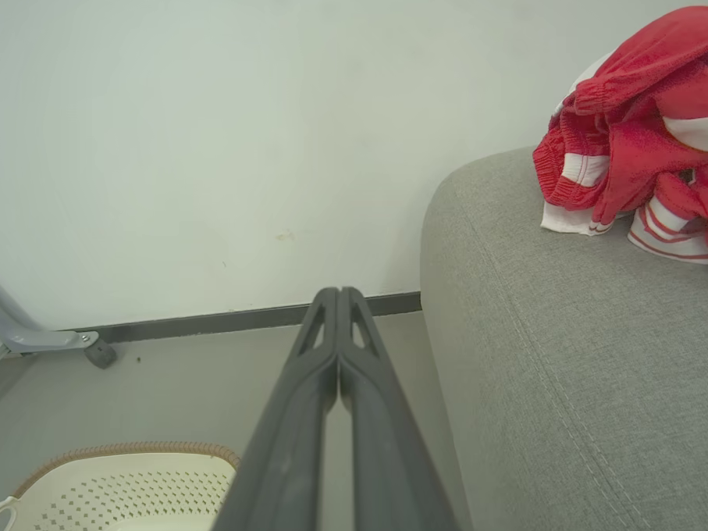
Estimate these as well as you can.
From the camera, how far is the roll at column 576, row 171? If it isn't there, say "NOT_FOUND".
NOT_FOUND

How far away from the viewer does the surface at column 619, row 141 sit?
25.7 centimetres

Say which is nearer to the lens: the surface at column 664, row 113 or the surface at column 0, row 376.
the surface at column 664, row 113

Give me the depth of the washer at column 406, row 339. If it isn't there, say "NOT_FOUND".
NOT_FOUND

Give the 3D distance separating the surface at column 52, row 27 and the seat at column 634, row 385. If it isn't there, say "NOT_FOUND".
75.8 centimetres

